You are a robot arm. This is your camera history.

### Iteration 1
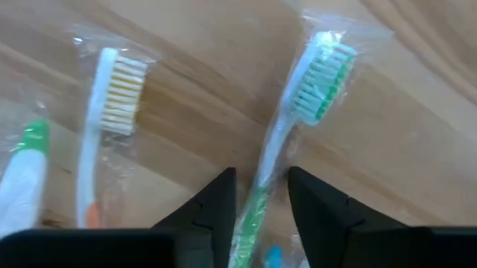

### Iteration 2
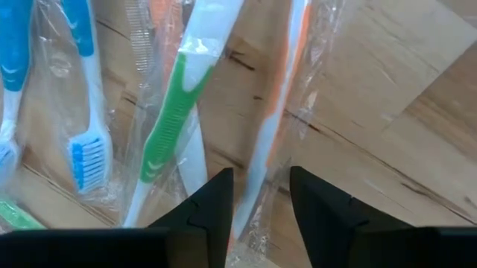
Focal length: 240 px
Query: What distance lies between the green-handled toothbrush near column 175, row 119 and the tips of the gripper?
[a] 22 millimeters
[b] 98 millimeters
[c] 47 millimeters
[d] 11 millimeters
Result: c
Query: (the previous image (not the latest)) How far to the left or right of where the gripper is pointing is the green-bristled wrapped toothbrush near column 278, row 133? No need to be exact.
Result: 4 millimeters right.
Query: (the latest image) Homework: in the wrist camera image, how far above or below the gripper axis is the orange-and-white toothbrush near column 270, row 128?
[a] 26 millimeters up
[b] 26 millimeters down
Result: a
